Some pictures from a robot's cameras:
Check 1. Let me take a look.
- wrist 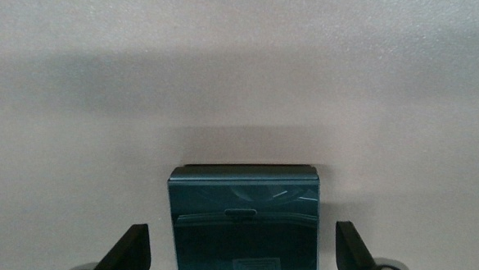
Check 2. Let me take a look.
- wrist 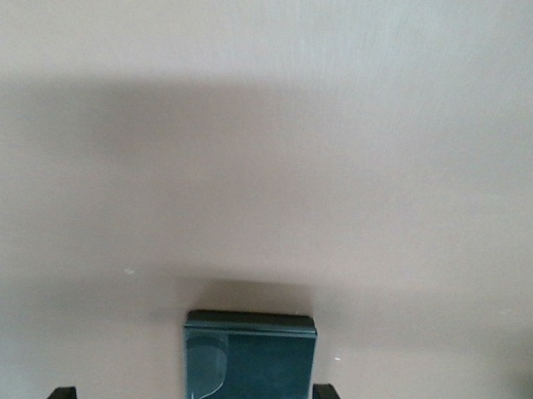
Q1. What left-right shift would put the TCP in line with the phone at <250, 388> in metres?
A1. Close to 0.028 m to the right.

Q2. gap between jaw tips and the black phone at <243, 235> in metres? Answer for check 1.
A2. About 0.022 m straight-line.

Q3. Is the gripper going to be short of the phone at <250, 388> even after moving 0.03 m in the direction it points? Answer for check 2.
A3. Yes

